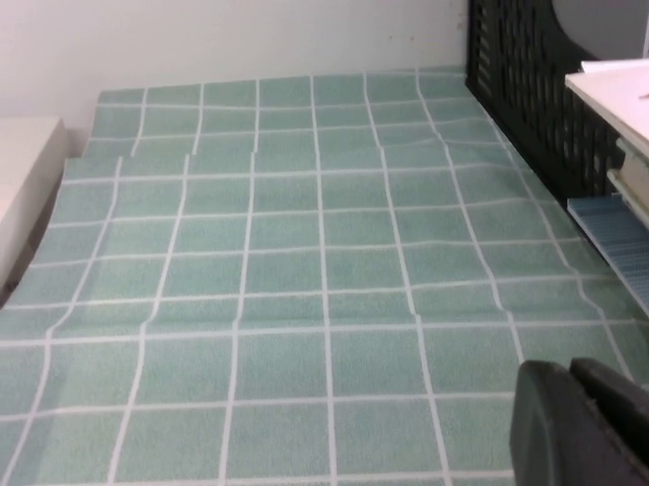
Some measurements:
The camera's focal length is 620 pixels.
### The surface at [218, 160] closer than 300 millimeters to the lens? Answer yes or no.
No.

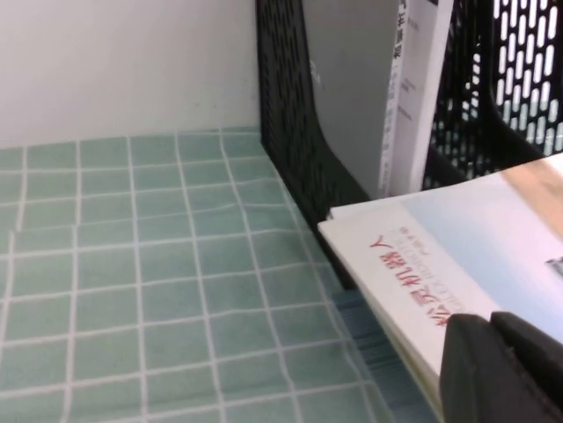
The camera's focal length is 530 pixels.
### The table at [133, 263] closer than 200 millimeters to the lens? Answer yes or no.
No.

